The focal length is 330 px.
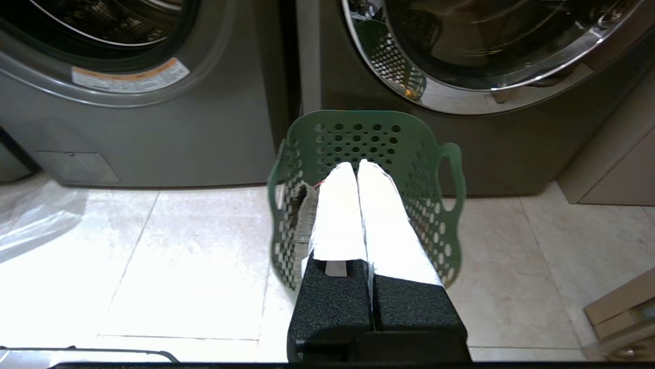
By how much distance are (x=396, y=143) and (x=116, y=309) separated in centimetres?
70.1

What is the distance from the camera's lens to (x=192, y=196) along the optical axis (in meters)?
0.90

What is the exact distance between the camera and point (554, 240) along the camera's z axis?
823mm

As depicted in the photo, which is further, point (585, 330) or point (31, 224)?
point (31, 224)

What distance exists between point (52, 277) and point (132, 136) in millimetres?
371

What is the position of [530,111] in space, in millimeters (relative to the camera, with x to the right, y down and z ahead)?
(415, -153, 669)

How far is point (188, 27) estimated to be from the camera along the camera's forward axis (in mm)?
600

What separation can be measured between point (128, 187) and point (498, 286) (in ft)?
3.20

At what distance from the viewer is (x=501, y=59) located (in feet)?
1.99

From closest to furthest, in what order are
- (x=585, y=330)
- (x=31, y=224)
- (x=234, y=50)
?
(x=234, y=50) → (x=585, y=330) → (x=31, y=224)

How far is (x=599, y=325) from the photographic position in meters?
0.67

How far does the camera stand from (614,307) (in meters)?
0.63

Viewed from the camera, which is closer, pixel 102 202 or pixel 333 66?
pixel 333 66

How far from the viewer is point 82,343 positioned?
2.180 ft

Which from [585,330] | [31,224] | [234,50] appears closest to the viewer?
[234,50]

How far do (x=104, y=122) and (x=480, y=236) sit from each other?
924mm

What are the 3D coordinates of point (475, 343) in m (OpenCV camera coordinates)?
(0.304, 0.326, 0.677)

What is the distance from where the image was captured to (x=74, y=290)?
28.68 inches

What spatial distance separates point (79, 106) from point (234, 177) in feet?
1.19

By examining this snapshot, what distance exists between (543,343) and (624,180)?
1.521 ft

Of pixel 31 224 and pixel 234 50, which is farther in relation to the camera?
pixel 31 224

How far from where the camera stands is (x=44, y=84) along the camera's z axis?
2.139 ft

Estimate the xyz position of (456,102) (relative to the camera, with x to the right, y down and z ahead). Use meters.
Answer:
(0.246, -0.161, 0.634)
